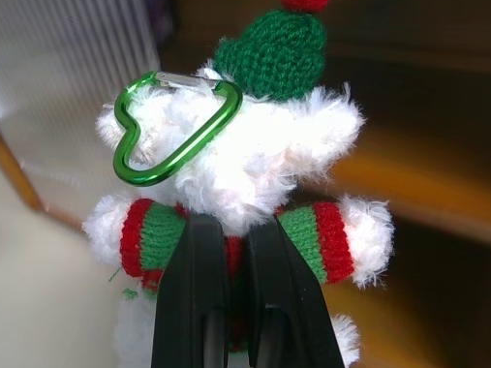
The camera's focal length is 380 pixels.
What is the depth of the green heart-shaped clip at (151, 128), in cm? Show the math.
Physical span ≈ 3.5 cm
Endpoints: (113, 166), (203, 79)
Apparent span = √((203 - 113)² + (166 - 79)²) = 125 px
Distance from the camera = focal length · physical span / apparent span = 380 · 3.5 / 125 = 10.6 cm
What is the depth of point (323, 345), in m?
0.065
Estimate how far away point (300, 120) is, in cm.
10.2
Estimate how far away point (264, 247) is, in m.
0.086
